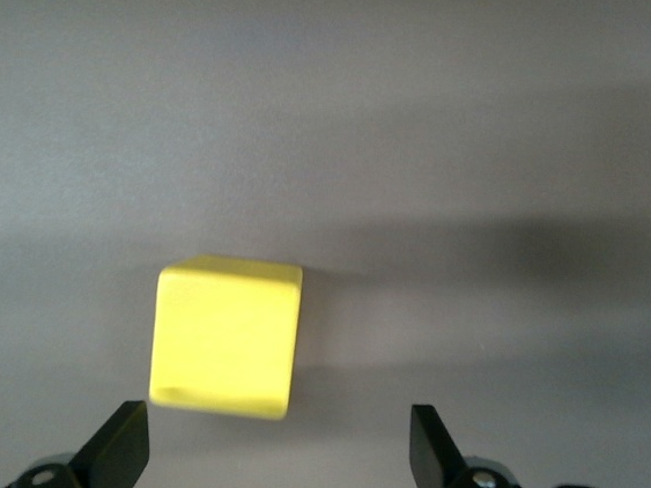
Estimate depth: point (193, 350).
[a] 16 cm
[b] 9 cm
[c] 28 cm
[a]
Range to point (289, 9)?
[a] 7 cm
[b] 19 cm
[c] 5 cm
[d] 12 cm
[b]
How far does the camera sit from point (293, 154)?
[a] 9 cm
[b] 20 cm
[b]
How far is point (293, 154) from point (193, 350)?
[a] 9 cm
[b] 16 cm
[a]
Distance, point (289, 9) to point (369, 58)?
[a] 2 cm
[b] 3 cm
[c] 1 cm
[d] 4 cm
[d]
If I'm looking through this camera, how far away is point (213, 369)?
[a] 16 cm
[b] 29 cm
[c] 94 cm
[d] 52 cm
[a]
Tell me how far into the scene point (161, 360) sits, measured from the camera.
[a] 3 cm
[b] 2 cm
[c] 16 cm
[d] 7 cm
[c]
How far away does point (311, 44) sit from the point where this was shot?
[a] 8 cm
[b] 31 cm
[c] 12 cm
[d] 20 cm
[d]
